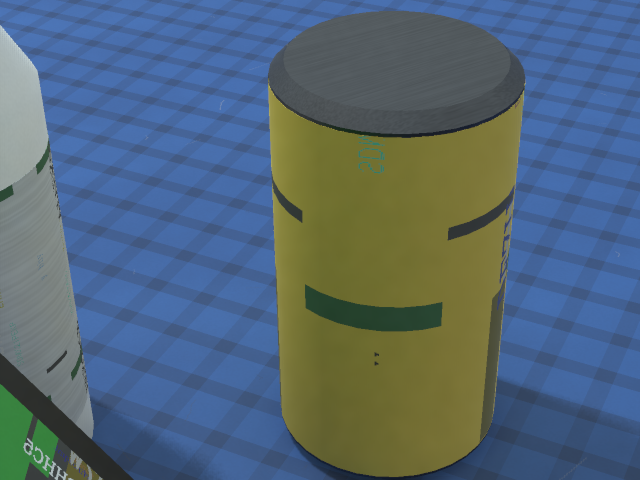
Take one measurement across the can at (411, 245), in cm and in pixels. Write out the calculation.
True size ≈ 6.4 cm
Opposite edges: (274, 245), (509, 245)
Apparent size = 509 - 274 = 235 px
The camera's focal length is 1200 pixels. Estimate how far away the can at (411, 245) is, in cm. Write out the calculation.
Depth = focal length · true size / apparent size = 1200 · 6.4 / 235 = 32.7 cm
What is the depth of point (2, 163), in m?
0.291
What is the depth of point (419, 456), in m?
0.342
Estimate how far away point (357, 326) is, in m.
0.316
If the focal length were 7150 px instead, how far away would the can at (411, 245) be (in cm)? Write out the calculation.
Depth = focal length · true size / apparent size = 7150 · 6.4 / 235 = 194.7 cm
